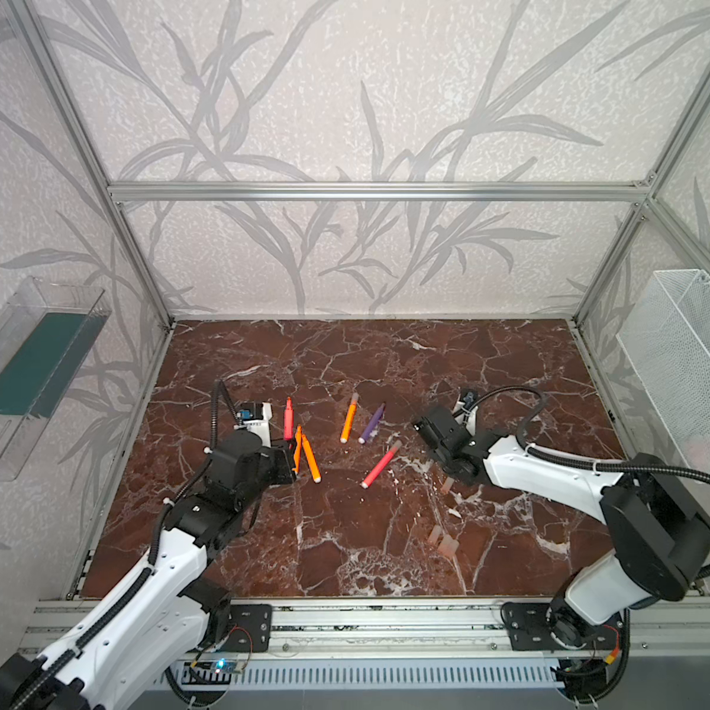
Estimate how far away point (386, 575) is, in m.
0.810
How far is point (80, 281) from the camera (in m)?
0.912
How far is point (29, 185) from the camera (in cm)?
76.6
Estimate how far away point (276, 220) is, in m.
1.048
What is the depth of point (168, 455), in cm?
96.7
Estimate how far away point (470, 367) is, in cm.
113.1
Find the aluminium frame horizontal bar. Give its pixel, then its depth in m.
(117, 190), 0.955 m
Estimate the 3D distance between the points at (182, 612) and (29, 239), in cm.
67.4
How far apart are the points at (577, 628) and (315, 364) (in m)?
0.761
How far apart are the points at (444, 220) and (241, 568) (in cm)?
87.7
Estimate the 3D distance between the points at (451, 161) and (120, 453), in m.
1.006
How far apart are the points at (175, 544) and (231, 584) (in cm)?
32.4
